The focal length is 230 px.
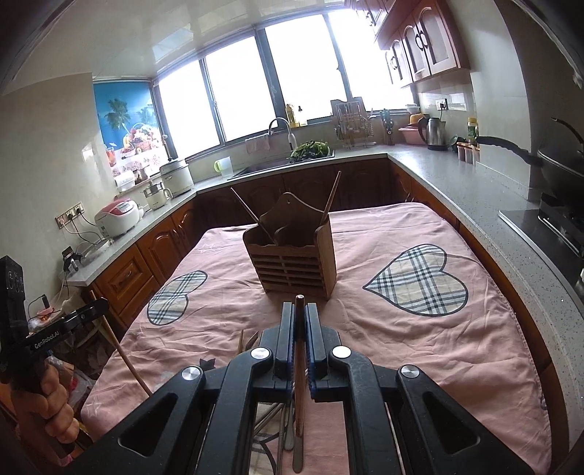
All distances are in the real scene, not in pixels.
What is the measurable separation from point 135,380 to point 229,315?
0.824 ft

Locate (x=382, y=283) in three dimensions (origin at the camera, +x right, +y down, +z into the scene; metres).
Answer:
(0.163, 0.062, 0.402)

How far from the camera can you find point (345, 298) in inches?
15.69

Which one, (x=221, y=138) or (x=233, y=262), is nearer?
(x=233, y=262)

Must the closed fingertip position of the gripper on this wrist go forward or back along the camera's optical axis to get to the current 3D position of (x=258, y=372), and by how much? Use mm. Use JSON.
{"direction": "back", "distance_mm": 62}

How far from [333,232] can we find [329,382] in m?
0.567

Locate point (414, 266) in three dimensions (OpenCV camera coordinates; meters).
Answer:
(0.238, 0.031, 0.412)

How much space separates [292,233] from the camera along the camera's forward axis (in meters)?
0.399

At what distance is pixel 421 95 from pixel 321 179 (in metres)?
1.345

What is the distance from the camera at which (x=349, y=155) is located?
1.358 m

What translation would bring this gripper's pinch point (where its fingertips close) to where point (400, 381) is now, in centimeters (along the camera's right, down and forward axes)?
(3.1, 0.4, -7.4)

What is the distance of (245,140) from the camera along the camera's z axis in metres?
1.856

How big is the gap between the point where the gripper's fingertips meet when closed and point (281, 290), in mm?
321

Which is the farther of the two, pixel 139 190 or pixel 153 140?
pixel 153 140

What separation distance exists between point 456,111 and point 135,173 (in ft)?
8.502

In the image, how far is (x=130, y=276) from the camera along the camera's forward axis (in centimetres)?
98.4

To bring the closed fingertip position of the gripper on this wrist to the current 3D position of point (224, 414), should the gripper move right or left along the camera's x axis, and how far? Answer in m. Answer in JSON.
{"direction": "left", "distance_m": 0.019}

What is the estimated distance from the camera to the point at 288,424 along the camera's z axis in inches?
8.79

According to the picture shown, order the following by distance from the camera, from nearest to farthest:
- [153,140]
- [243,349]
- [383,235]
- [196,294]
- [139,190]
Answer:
[243,349] → [196,294] → [383,235] → [139,190] → [153,140]

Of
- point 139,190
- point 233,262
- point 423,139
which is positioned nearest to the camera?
point 233,262

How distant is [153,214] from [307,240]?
141.5 cm

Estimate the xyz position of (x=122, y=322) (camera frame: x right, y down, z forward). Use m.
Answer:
(-0.917, 0.377, 0.876)

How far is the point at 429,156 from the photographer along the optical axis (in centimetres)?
100.9

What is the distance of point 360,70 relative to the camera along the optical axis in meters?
1.520

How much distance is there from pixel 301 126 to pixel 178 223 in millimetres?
1277

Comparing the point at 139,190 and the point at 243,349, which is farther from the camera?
the point at 139,190

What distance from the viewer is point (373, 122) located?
148.0cm
